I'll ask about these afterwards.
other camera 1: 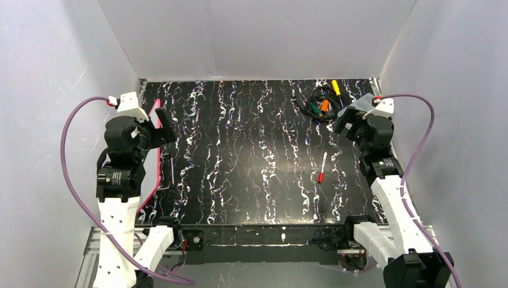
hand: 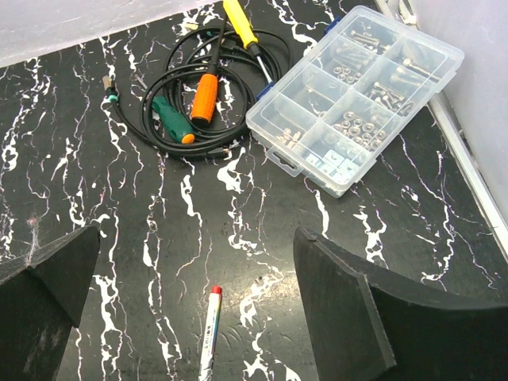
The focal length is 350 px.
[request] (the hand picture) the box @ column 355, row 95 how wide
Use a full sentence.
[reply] Measured across, the box @ column 355, row 95 comes to 13 cm.
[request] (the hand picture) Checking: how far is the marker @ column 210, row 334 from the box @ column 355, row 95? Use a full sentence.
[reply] The segment joining the marker @ column 210, row 334 and the box @ column 355, row 95 has a length of 29 cm.
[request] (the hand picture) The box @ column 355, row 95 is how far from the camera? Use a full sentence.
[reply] The box @ column 355, row 95 is at a depth of 37 cm.
